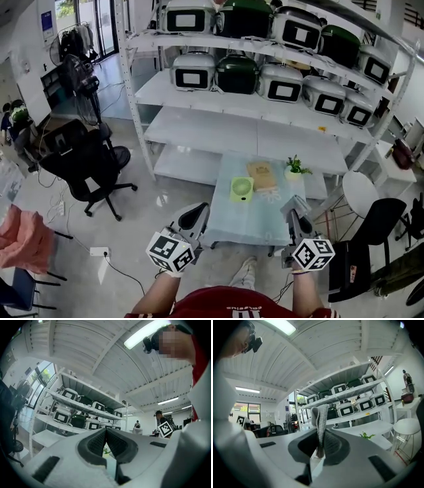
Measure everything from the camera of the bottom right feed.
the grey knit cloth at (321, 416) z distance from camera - 9.4 centimeters
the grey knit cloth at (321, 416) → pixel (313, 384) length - 105.4 centimeters
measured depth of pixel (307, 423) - 103.3 centimeters
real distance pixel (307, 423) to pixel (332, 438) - 108.8 centimeters
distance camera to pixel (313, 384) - 103.7 centimeters
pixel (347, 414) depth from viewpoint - 86.9 centimeters
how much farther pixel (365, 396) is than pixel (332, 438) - 68.8 centimeters
